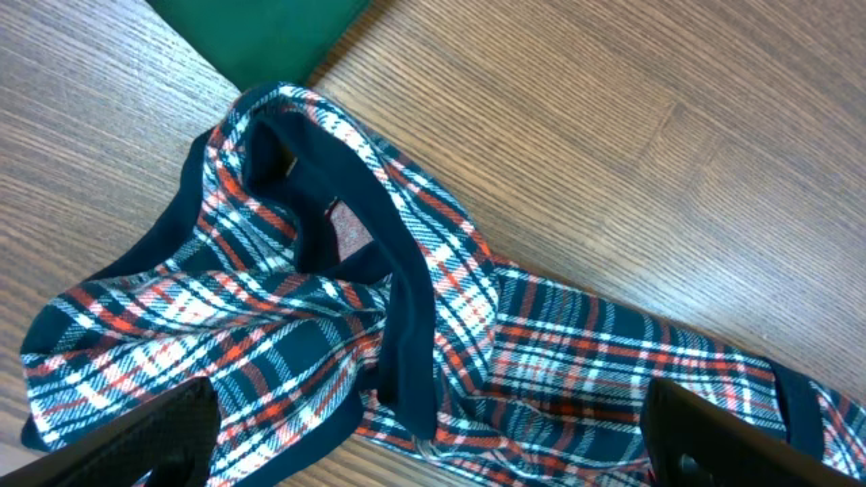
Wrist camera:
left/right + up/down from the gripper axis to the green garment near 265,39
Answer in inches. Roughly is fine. 3 inches to the left and 3 inches up
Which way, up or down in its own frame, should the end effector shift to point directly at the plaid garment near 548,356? down
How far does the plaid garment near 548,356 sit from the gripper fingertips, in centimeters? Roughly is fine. 16 centimeters
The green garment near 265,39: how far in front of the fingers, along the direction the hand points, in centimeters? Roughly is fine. 13 centimeters
